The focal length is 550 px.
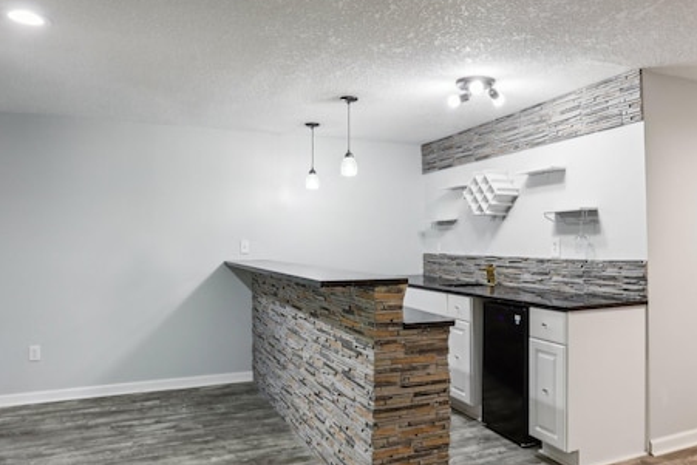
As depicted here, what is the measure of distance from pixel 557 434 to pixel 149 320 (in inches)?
137

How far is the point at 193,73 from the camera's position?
350 centimetres

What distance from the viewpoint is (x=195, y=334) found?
4.97m

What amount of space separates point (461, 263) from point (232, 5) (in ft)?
10.7

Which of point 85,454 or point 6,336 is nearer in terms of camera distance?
point 85,454

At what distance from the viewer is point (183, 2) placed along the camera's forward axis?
8.17 feet

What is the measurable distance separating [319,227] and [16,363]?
2.67 metres

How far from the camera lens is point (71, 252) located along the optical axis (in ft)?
15.5

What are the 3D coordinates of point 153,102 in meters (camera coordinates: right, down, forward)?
(-1.40, -0.94, 4.21)

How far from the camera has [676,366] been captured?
315 centimetres

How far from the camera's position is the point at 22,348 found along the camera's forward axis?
4569 mm

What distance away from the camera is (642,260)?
3.12 meters

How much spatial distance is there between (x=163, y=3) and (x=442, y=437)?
231cm

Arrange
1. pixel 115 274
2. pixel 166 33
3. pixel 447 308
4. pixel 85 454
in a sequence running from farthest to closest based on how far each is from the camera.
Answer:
pixel 115 274 > pixel 447 308 > pixel 85 454 > pixel 166 33

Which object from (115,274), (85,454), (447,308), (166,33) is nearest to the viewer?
(166,33)

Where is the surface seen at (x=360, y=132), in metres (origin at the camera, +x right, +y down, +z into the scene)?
(0.13, -0.93, 5.17)

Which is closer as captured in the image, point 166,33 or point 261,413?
point 166,33

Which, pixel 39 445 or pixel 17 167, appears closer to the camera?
pixel 39 445

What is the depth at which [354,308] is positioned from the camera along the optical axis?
8.51 ft

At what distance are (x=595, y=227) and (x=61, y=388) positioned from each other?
4.29 meters

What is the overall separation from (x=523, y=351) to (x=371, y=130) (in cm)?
264

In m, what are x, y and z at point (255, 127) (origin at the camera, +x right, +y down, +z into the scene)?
(-0.80, -0.92, 5.01)

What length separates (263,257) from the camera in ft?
17.1
